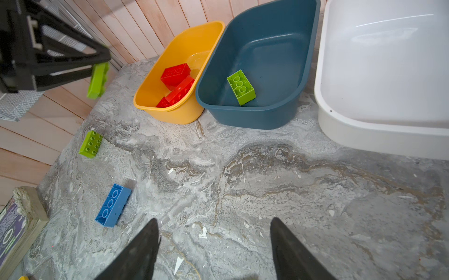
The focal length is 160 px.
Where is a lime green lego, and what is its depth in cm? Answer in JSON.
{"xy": [92, 140], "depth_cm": 44.2}
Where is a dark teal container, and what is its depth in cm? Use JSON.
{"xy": [267, 41], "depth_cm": 35.4}
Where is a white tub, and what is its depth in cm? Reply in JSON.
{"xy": [382, 80], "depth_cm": 21.7}
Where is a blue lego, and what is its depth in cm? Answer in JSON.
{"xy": [114, 203], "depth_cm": 28.3}
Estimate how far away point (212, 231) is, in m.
0.216
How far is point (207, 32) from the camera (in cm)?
40.0
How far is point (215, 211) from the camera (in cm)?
22.8
